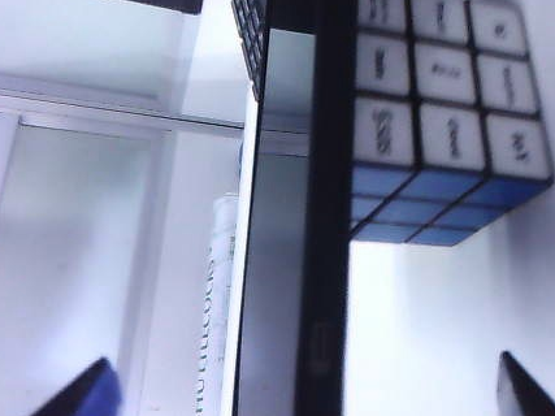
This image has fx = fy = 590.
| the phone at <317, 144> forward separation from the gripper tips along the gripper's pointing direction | 32 millimeters. |
